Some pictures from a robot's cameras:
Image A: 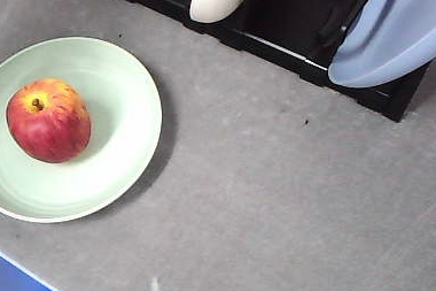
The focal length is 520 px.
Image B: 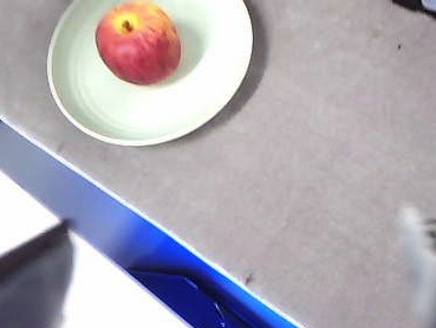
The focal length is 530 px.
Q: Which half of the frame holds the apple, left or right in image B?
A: left
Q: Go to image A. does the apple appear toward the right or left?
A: left
